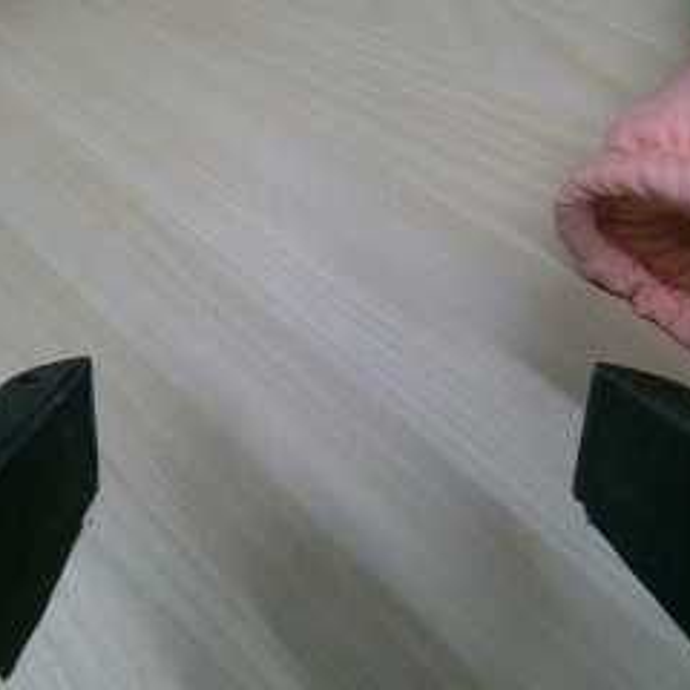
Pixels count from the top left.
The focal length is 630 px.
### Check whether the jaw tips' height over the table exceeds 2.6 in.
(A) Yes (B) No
B

